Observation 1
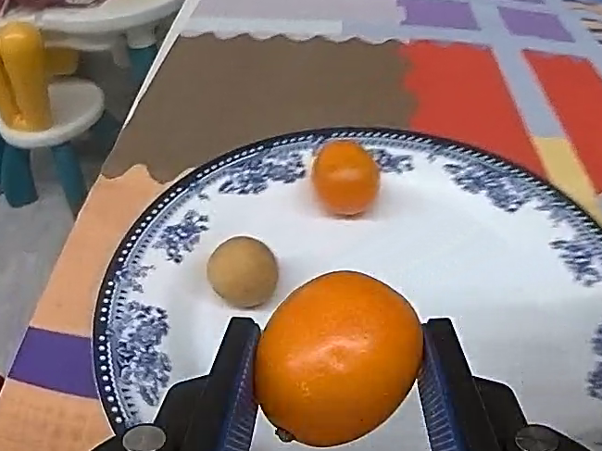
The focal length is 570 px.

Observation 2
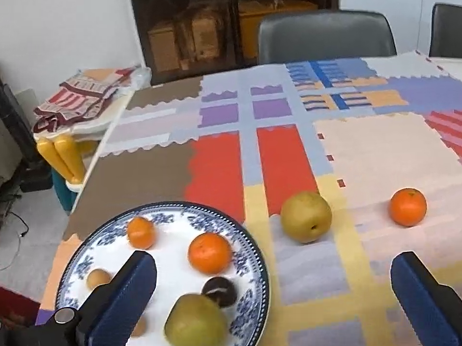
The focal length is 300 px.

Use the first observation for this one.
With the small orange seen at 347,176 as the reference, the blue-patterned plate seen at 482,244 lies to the right in the picture.
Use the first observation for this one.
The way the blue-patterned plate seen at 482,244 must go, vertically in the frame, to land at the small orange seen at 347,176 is up.
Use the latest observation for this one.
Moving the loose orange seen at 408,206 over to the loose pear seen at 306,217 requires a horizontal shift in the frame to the left.
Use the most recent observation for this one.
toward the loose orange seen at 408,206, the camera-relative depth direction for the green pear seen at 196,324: farther
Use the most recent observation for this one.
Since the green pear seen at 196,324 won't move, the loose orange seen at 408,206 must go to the left in the image to meet it.
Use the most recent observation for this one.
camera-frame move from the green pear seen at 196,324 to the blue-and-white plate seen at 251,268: 34 mm to the right, 21 mm up and 72 mm forward
